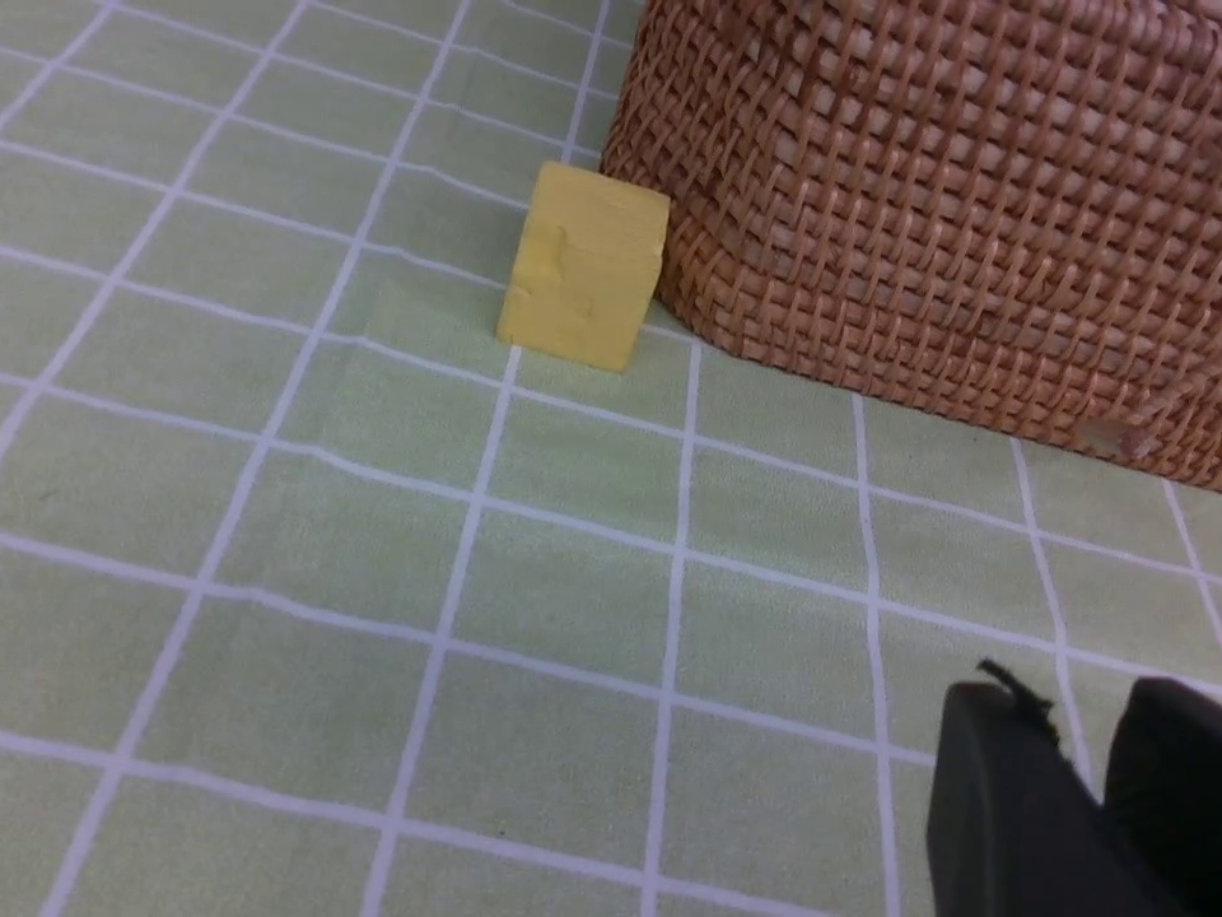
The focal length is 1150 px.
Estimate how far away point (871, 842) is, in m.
0.220
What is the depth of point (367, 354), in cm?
27.2
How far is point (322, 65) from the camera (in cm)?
35.0
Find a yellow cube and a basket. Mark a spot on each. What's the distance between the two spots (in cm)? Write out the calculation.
Yellow cube: pixel (582, 266), depth ≈ 27.1 cm
Basket: pixel (1011, 217), depth ≈ 27.2 cm
Gap in the image plane ≈ 10.2 cm
Depth gap = 27.2 − 27.1 = 0.1 cm
Total distance = √(gap in the image plane² + depth gap²) = √(10.2² + 0.1²) = 10.2 cm
